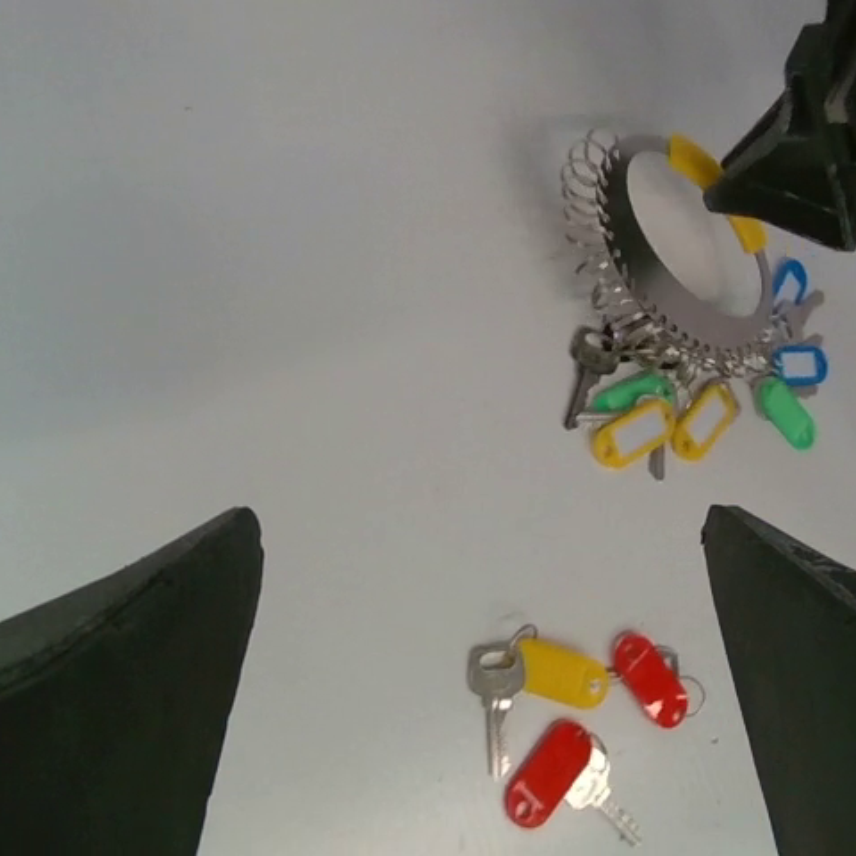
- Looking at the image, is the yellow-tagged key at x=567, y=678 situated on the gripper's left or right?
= right
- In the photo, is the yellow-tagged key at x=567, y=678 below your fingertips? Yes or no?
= yes
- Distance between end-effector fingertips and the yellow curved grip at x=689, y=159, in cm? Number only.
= 28.3
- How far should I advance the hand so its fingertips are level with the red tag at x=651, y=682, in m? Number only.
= 0.054
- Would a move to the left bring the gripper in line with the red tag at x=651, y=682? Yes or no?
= no
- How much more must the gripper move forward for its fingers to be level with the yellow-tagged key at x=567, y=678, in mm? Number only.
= 47
